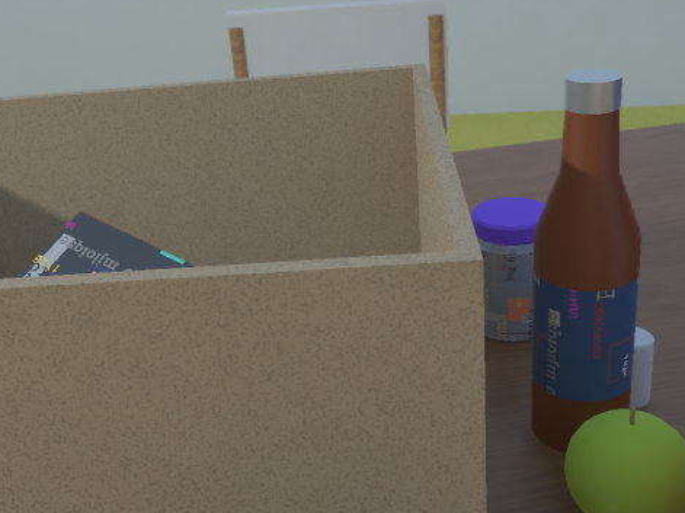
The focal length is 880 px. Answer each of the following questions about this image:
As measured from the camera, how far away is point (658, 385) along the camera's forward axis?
61.4 cm

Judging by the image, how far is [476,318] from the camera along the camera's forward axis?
324 mm

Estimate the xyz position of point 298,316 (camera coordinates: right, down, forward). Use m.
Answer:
(-0.016, 0.022, 0.325)

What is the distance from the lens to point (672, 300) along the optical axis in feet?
2.357

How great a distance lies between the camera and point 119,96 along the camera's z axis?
23.16 inches

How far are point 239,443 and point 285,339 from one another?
0.053 metres

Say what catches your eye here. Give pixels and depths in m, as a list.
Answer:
- bottle (585, 269): 0.499 m
- jar (508, 265): 0.642 m

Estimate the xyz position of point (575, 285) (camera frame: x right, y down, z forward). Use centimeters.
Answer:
(13.2, 1.6, 50.5)

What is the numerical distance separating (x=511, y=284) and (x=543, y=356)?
0.114 m

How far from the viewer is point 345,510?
364 mm

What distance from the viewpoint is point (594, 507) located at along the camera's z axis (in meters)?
0.473

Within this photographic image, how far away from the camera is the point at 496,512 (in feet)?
1.685

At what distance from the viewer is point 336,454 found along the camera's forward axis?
35.2cm
